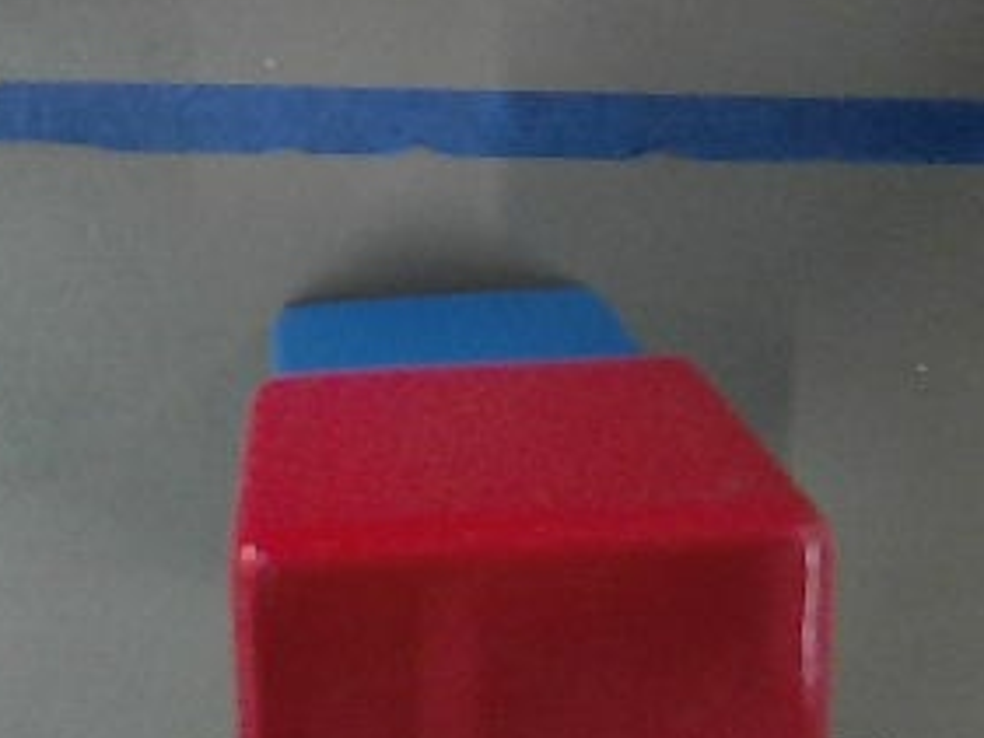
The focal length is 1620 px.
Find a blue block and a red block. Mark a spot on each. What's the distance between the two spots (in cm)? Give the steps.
Blue block: at (541, 323), depth ≈ 22.6 cm
Red block: at (530, 585), depth ≈ 12.9 cm
Offset in the image plane ≈ 1.8 cm
Depth offset = 22.6 − 12.9 = 9.7 cm
Distance = √(offset in the image plane² + depth offset²) = √(1.8² + 9.7²) = 9.9 cm
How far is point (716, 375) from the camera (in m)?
0.247
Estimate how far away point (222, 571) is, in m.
0.249
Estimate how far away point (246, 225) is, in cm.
23.4
